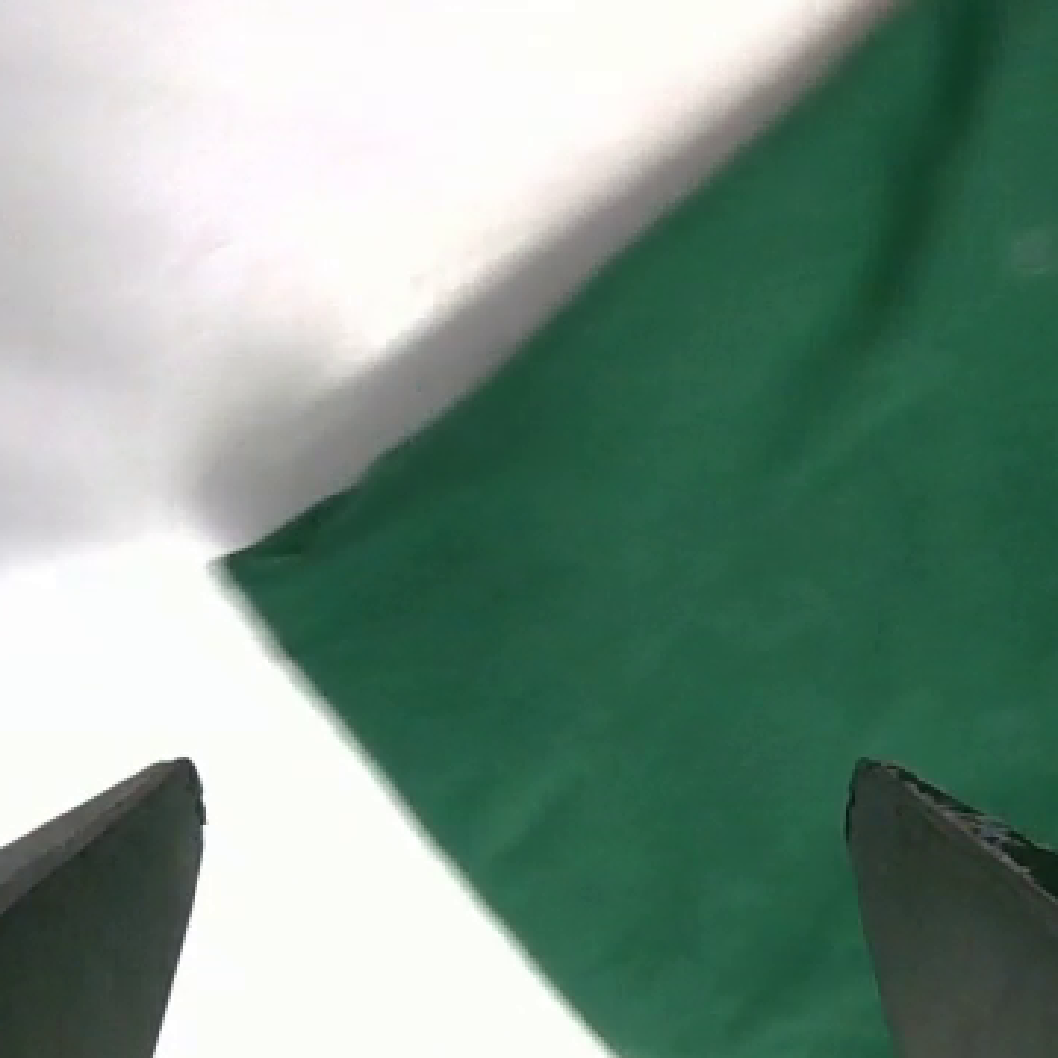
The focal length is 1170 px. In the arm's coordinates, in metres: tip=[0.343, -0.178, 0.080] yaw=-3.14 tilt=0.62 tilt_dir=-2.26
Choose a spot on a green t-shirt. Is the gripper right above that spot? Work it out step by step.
Green t-shirt: pixel (1003, 446)
Where the gripper would land: (353, 607)
Offset right in the picture ≈ 0.142 m
Offset up in the picture ≈ 0.015 m
Picture right, in the arm's axes = (cos(yaw), sin(yaw)) = (cos(-3.14), sin(-3.14)) = (-1.000, -0.002)
Picture up, in the arm's axes = (-sin(yaw), cos(yaw)) = (0.002, -1.000)
Move = offset right × picture right + offset up × picture up = 0.142 × (-1.000, -0.002) + 0.015 × (0.002, -1.000) = (-0.142, -0.015) m
New position = tip + move = (0.343, -0.178) + (-0.142, -0.015) = (0.201, -0.193) m
Distance to move = √((-0.142)² + (-0.015)²) = 0.143 m
Lined up (within 0.02 m)? 0.143 ≥ 0.02, so no
